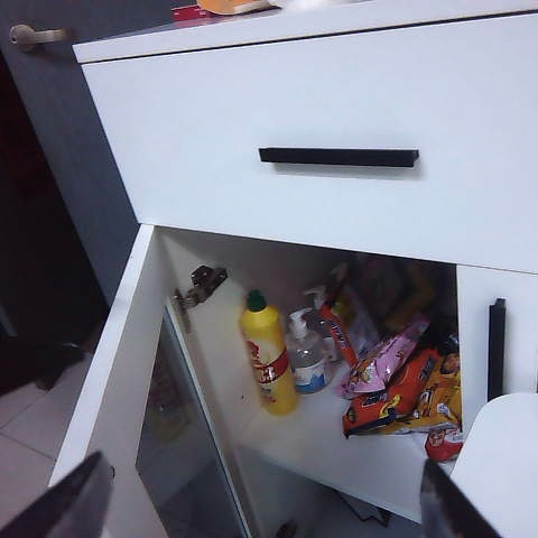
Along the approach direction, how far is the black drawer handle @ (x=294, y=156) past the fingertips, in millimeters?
Roughly 368 mm
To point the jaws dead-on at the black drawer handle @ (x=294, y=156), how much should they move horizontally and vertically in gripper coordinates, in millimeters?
14 mm to the left and 68 mm down
